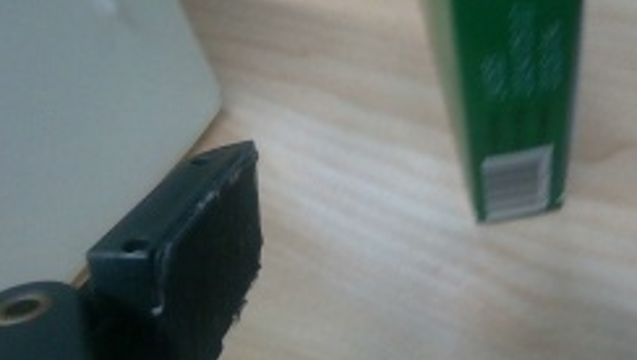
**Question:** Out of the green box at (x=494, y=9) and pixel (x=609, y=129), which one is the farther away?
**Answer:** pixel (x=609, y=129)

**Question:** depth of pixel (x=403, y=61)
I need it in centimetres.
**Answer:** 22.8

**Question:** Please tell me the depth of pixel (x=400, y=22) as seen from the camera. I need it in centimetres.
**Answer:** 24.2

**Question:** is pixel (x=144, y=335) more distant from the lens than pixel (x=622, y=126)
**Answer:** No

**Question:** Estimate the distance from the camera to pixel (x=468, y=262). I need it in centimetres.
**Answer:** 17.0

**Question:** What's the 3D distance the green box at (x=494, y=9) to pixel (x=327, y=43)? I need it in centimetres.
**Answer:** 14.1

**Question:** Need depth of pixel (x=327, y=43) from the camera. I need it in centimetres.
**Answer:** 24.6

